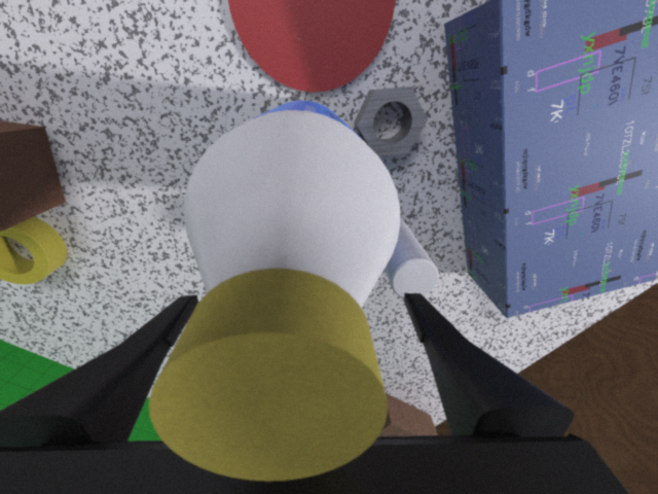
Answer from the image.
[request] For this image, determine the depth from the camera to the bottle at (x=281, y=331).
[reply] 0.032 m
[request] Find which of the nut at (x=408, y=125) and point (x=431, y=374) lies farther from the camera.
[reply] point (x=431, y=374)
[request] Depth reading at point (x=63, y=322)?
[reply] 0.269 m
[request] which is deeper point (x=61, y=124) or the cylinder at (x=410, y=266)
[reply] point (x=61, y=124)
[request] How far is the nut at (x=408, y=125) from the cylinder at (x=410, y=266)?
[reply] 0.096 m
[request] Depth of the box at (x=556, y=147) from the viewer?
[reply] 0.157 m
